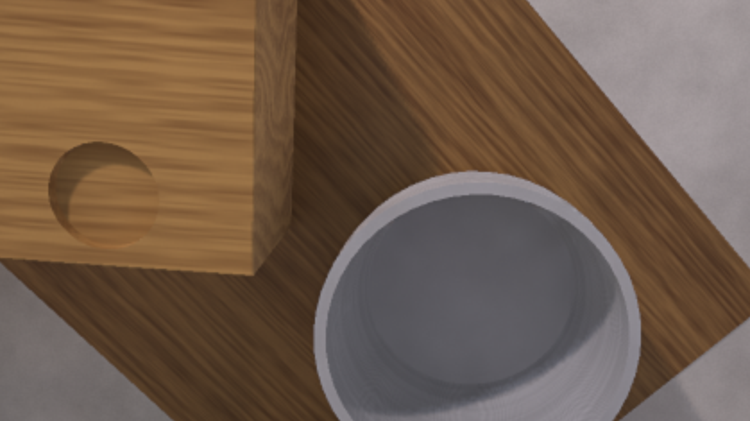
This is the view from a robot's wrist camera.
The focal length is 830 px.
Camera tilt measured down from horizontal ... 77°
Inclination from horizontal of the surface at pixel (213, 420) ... 0°
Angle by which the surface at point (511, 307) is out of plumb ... 90°
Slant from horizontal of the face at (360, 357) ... 79°
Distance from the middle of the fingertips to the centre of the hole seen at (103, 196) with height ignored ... 4 inches
